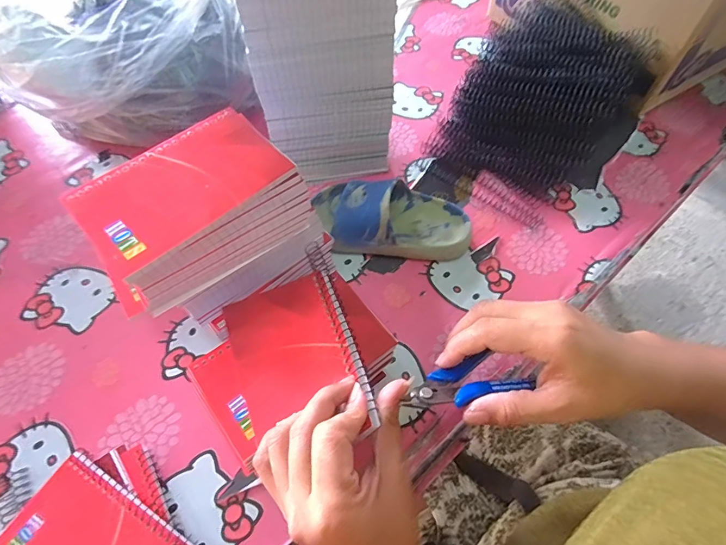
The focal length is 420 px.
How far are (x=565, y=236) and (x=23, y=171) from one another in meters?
0.656

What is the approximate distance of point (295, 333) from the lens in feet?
1.003

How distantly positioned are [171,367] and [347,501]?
10.14 inches

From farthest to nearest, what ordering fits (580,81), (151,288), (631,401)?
(580,81), (151,288), (631,401)

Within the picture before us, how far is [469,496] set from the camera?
1.563 ft

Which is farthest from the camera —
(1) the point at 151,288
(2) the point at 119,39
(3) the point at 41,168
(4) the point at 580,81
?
(3) the point at 41,168

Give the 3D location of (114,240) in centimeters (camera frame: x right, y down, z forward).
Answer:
(-15.3, -2.0, 26.4)

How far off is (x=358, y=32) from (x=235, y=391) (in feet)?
1.025

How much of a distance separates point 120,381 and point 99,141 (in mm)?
338

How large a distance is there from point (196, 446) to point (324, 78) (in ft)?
1.146

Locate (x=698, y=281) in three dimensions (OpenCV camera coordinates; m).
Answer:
(1.122, 0.030, 1.364)

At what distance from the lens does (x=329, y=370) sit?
0.934 feet

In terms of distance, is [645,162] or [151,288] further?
[645,162]

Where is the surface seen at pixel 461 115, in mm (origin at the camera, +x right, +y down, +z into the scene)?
(123, -195, 518)

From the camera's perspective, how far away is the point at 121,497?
1.056ft

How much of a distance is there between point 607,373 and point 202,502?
313mm

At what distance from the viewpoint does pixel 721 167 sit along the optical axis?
1.529 metres

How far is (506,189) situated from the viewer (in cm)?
49.0

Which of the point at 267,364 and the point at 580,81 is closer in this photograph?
the point at 267,364

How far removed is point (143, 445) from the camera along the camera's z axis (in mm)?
360

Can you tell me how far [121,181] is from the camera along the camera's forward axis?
0.285 metres

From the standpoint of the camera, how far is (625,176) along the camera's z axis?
49.5cm

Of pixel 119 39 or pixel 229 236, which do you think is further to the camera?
pixel 119 39
